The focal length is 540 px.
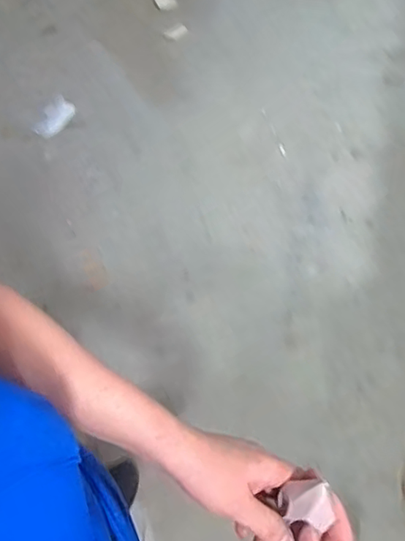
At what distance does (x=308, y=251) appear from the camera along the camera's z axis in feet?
5.066

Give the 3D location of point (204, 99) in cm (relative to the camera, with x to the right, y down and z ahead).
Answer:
(0.7, -55.1, 169.0)

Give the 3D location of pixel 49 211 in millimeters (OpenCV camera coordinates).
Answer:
(-447, -171, 1532)

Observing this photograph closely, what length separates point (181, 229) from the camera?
1536 mm

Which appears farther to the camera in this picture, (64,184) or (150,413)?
(64,184)

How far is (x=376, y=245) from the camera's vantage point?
160.2 centimetres

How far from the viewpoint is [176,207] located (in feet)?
5.104

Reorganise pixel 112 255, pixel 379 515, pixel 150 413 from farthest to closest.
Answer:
pixel 112 255 → pixel 379 515 → pixel 150 413

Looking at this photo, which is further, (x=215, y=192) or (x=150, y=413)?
(x=215, y=192)

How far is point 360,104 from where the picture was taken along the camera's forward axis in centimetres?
181.5

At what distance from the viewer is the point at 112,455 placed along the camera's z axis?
4.204 feet

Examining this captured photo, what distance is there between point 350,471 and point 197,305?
52.1 centimetres

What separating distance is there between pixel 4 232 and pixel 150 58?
2.728 ft

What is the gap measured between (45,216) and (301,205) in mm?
752

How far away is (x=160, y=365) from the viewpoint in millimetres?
1410

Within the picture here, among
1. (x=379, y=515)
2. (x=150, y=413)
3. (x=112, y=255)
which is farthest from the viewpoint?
(x=112, y=255)

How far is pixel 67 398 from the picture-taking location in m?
0.409

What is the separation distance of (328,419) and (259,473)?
1.002 metres

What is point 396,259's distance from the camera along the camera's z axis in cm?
158.7

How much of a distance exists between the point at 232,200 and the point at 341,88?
2.039 feet

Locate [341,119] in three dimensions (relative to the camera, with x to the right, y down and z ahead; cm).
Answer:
(45.9, -50.1, 178.8)

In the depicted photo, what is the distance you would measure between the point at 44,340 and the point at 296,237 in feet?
4.006
